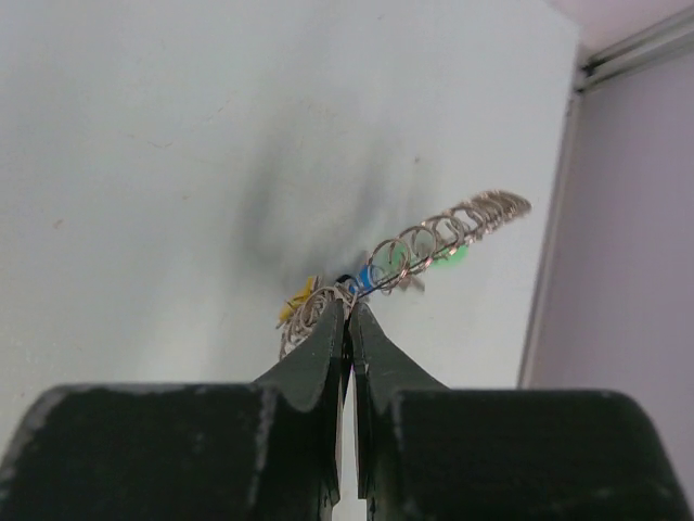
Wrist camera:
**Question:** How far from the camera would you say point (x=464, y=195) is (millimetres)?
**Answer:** 401 mm

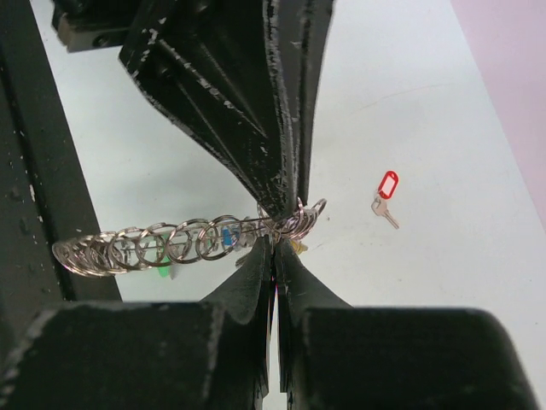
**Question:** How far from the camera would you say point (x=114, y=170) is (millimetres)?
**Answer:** 328 mm

